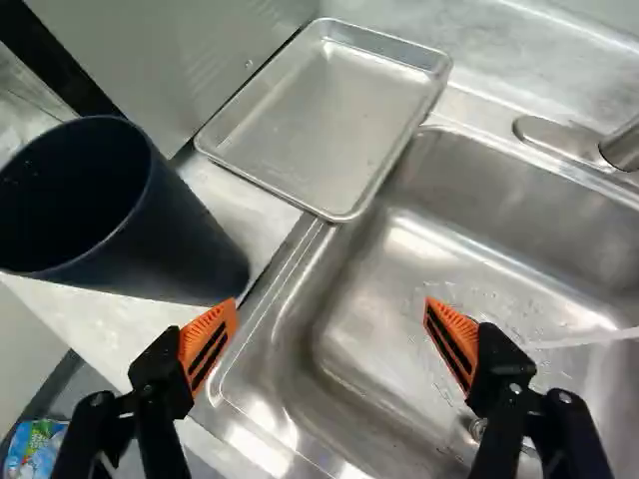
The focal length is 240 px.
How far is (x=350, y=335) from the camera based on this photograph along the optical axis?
43.3 centimetres

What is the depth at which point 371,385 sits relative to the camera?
0.41 m

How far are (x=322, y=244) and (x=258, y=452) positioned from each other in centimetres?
20.8

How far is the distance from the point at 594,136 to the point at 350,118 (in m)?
0.33

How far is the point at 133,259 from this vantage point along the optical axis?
0.13m

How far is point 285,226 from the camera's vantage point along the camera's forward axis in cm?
28.3

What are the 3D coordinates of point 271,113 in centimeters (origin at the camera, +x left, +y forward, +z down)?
(8.5, 33.9, -20.1)

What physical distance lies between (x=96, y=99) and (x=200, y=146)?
0.357 feet

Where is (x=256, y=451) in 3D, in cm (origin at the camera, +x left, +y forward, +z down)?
(6.7, 21.3, 18.1)

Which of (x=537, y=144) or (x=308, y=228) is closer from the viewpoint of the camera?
(x=308, y=228)

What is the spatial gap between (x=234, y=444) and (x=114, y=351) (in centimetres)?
15.8

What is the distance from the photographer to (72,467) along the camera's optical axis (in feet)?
0.24

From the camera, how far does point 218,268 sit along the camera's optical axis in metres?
0.20

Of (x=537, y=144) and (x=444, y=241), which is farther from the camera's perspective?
(x=444, y=241)

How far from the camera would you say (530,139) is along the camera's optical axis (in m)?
0.31

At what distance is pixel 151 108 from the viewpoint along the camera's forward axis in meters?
0.23

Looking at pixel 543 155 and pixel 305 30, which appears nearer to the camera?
pixel 543 155

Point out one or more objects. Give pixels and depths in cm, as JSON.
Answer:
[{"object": "metal tray", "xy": [319, 120], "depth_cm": 33.3}]
